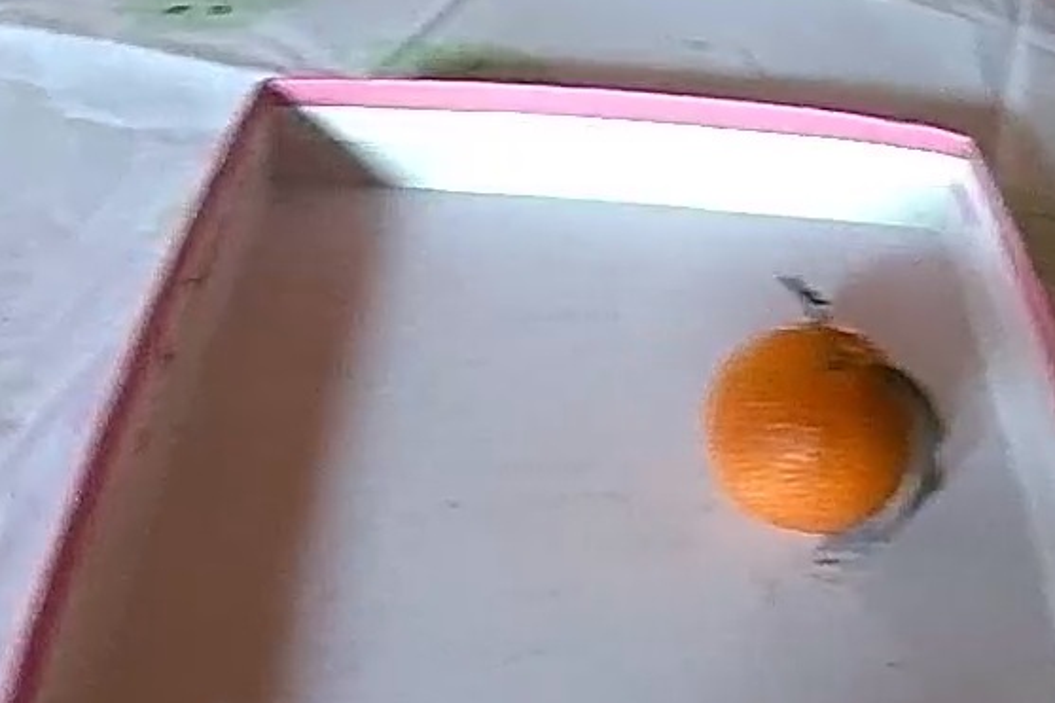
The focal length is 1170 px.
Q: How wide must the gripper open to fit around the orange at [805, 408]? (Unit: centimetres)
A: 3.8 cm
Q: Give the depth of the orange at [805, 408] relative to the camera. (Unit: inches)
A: 8.2 in
